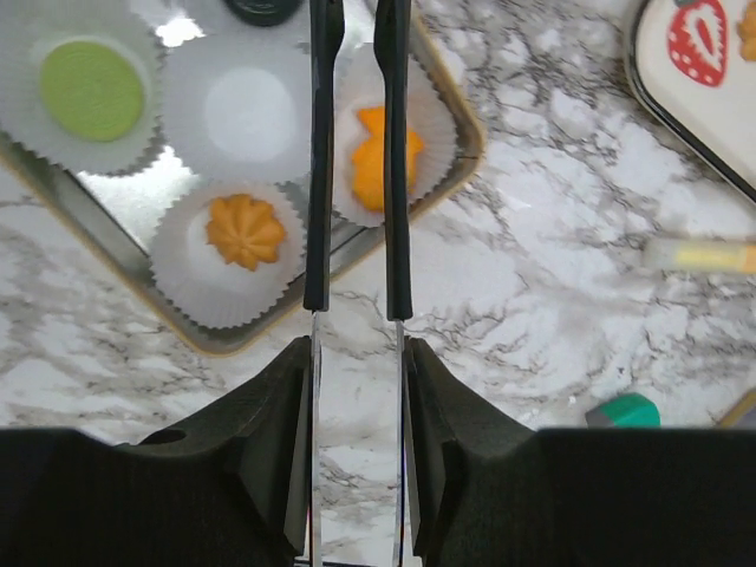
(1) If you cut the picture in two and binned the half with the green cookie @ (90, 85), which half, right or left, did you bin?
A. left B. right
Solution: A. left
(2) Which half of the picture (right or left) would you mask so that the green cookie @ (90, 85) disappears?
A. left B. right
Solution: A. left
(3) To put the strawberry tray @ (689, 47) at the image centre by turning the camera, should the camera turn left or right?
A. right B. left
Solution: A. right
